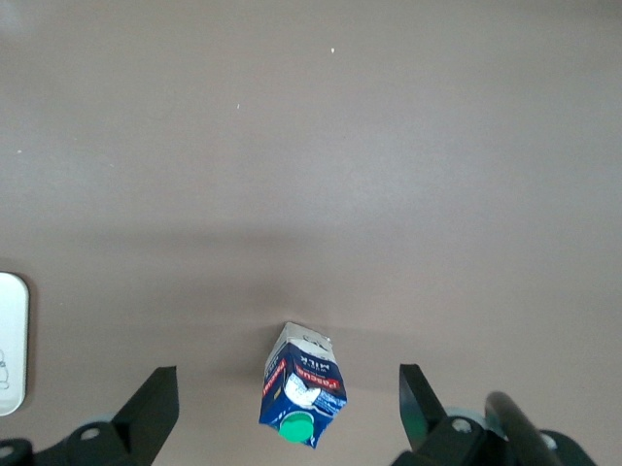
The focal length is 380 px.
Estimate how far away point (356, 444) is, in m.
0.58
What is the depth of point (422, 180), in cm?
54.5
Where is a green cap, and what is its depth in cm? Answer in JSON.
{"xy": [296, 426], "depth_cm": 37.0}
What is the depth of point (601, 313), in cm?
56.3
